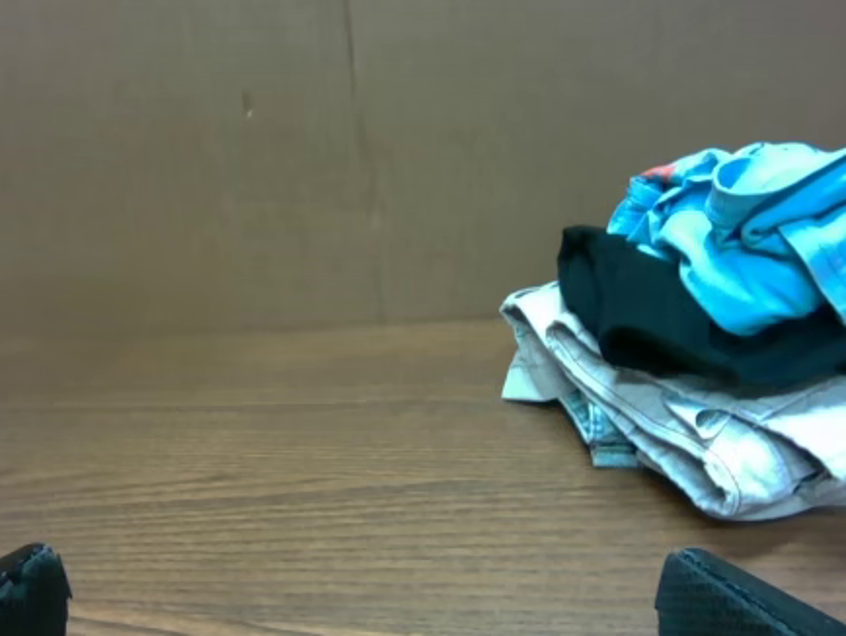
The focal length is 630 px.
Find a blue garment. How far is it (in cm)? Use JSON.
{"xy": [798, 225], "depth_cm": 29.9}
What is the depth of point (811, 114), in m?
0.492
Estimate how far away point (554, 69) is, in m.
0.507
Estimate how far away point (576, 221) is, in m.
0.564
